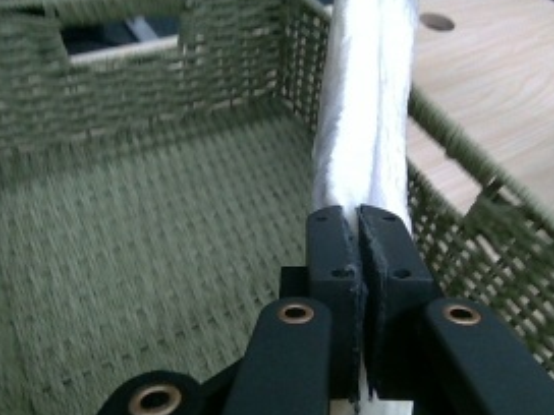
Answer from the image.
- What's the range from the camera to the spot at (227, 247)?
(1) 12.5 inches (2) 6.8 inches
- 1
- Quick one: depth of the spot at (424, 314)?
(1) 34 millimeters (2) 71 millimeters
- 2
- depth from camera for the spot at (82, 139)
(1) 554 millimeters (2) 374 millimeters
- 2
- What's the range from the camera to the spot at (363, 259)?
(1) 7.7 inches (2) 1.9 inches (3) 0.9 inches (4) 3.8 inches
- 4
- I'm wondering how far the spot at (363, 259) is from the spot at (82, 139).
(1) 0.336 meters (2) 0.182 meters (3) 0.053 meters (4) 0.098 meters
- 1
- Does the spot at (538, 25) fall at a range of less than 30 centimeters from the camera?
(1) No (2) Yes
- 1
